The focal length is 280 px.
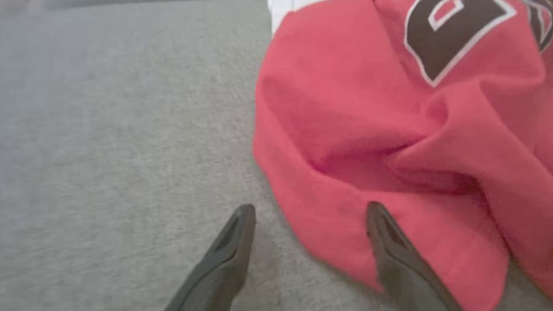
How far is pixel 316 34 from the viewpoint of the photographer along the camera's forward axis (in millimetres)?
137

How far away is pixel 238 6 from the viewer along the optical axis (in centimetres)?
25.6

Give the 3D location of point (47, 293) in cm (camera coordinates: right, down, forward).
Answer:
(-7.4, 4.4, 9.1)

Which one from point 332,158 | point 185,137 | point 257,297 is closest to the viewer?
point 257,297

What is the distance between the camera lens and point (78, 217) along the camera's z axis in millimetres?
109

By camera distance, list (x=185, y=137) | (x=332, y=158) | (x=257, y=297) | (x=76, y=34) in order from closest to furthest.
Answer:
(x=257, y=297) → (x=332, y=158) → (x=185, y=137) → (x=76, y=34)

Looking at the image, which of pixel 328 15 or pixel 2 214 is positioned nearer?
pixel 2 214

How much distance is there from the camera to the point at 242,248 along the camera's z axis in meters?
0.085

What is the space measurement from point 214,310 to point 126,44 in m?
0.185

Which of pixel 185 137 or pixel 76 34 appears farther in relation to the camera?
pixel 76 34

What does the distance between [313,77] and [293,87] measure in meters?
0.011

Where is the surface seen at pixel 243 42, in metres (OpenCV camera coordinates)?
(-0.022, -0.076, 0.205)

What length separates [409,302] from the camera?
0.215ft

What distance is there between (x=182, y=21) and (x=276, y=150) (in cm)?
16.4

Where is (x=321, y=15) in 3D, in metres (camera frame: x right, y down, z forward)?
(0.022, -0.069, 0.145)

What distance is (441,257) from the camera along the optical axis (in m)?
0.092

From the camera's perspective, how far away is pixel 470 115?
0.084 m

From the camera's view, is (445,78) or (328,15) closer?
(445,78)

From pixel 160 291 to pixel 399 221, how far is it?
0.286 ft

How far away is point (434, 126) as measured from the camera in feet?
0.329

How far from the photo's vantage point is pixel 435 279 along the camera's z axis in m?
0.066

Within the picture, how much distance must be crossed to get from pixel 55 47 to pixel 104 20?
44mm

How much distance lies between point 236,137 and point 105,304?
0.274 feet
